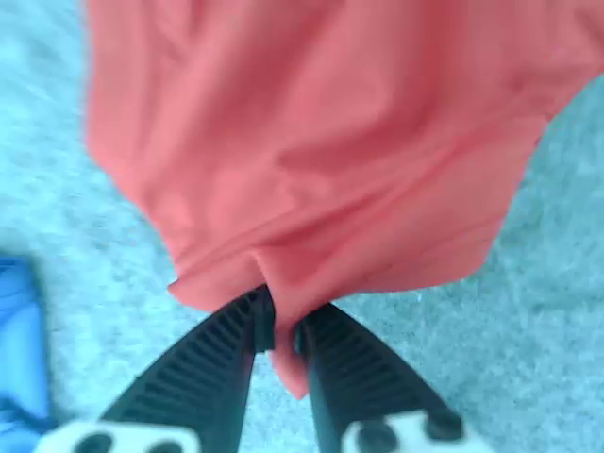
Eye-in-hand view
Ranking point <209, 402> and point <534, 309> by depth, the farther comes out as point <534, 309>.
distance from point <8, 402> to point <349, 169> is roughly 20.4 centimeters
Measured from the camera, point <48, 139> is 18.9 centimeters away.
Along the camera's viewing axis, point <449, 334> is 19.3 centimeters out.
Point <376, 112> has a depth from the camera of 15.1 centimeters.
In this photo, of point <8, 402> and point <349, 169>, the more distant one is point <8, 402>.
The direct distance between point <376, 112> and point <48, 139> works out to 14.3 centimeters.
